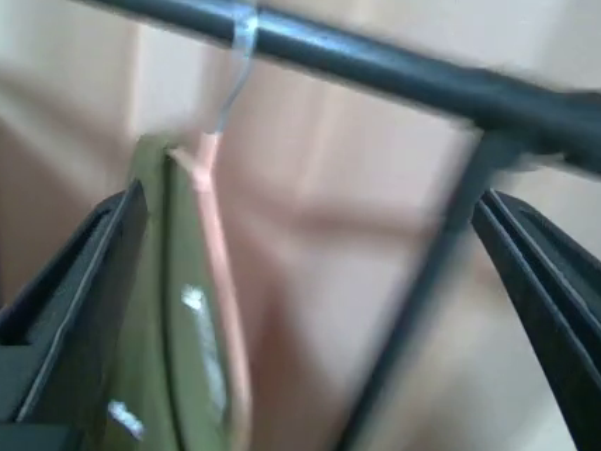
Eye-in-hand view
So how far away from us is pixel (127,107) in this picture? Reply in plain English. Pixel (127,107) sits about 37.8cm away.
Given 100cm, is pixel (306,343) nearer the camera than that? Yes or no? yes
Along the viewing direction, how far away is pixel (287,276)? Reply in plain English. Roughly 45.9cm from the viewpoint.
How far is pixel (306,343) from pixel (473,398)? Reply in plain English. Best guess: 18.4cm.
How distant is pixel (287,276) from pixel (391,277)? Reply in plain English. That's roughly 10.1cm.
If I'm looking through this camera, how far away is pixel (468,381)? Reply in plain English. 47.8cm.
